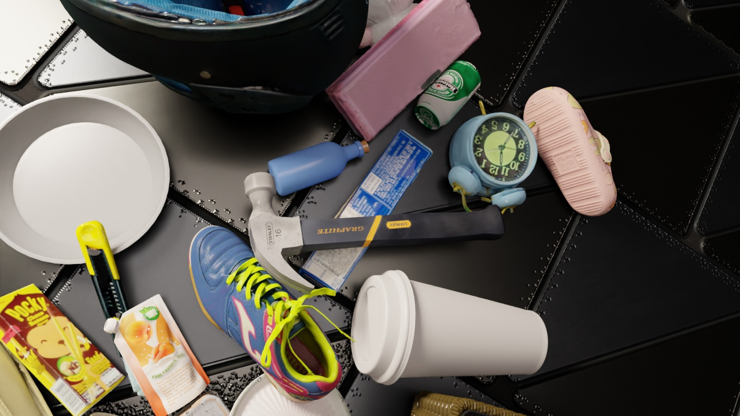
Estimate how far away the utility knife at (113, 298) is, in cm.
59.4
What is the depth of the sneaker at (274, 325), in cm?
60.7
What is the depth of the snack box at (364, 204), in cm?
68.1
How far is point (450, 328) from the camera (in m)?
0.584
